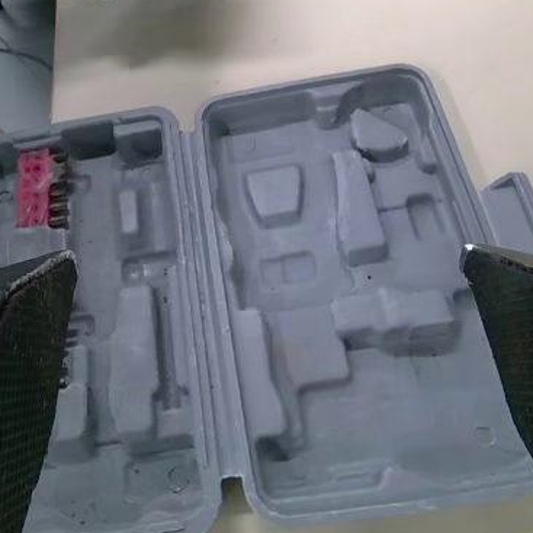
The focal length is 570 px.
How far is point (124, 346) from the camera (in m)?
0.242
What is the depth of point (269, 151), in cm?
29.0
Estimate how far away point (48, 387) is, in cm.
8.7
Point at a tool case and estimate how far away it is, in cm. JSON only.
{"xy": [275, 333], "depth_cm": 24.4}
